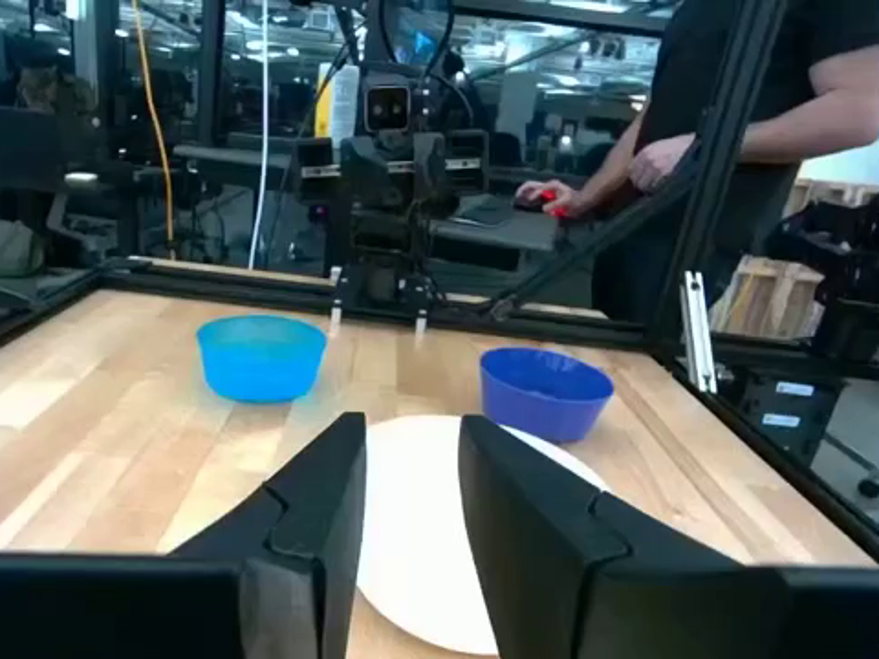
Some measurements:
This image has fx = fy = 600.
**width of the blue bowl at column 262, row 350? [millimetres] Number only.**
100

